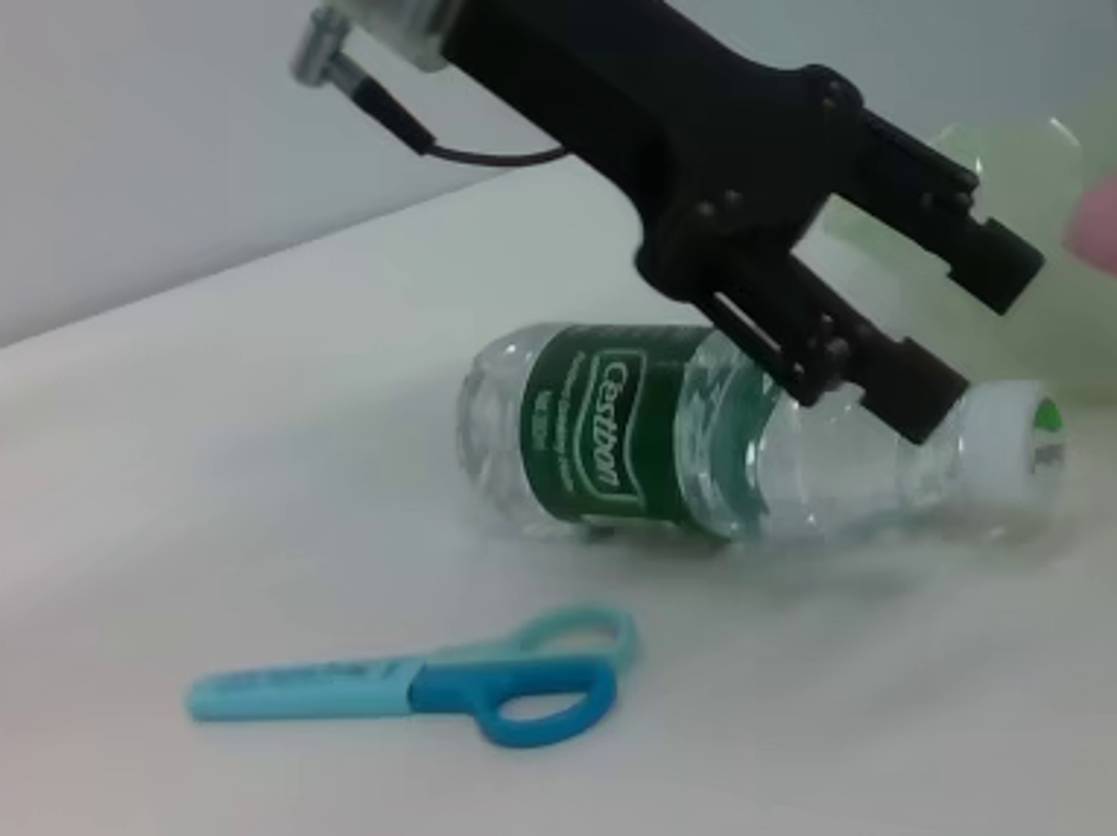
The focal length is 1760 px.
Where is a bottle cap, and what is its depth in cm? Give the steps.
Location: (1010, 428)
Opposite edges: (1006, 381), (1016, 521)
Size in the image = sqrt((1016 - 1006)^2 + (521 - 381)^2) = 140 px
Actual size ≈ 3.8 cm
Distance from the camera = focal length * actual size / size in the image = 1760 * 3.8 / 140 = 47.8 cm
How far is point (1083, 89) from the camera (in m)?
0.776
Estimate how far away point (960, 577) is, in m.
0.466
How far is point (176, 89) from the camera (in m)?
0.921
